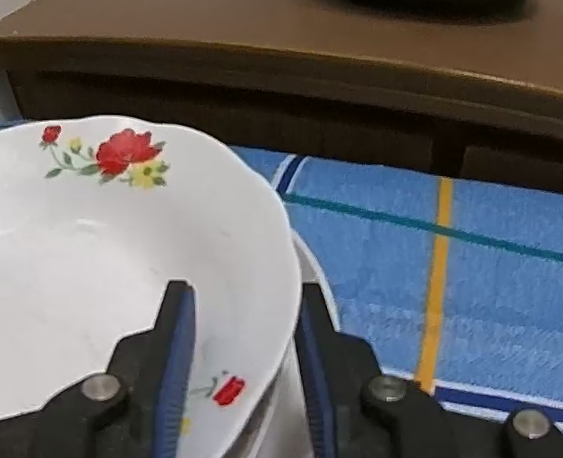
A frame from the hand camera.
(1) Are the camera and pixel (90, 263) separated by more than 10in? Yes or no?
Solution: no
(2) How far does pixel (15, 112) sit from pixel (90, 263) (inches)? Tell me briefly.
Solution: About 12.3in, straight-line.
(3) Which one is more distant from the lens: pixel (5, 423) or pixel (141, 256)? Tell me briefly.
Solution: Pixel (141, 256) is more distant.
(4) Between pixel (99, 55) and pixel (15, 112), which is at greater depth? Tell me briefly.
Solution: Pixel (15, 112) is more distant.
(5) How far would I have to move to get from pixel (235, 114) to pixel (5, 423) in a straight line (inches)? Tell me briefly.
Solution: About 9.9in.
(6) Tell me the distance from the viewpoint to pixel (218, 193). Report lengths in inches. Tell me briefly.
Solution: Roughly 6.2in.
(7) What's the distance to pixel (235, 114) from the camera position (inches)? Tell me briefly.
Solution: The depth is 11.7in.
(8) Measure how far pixel (99, 55) and pixel (141, 256) are from each other. Report lengths in inches. Tell me briefly.
Solution: I'd say 7.8in.
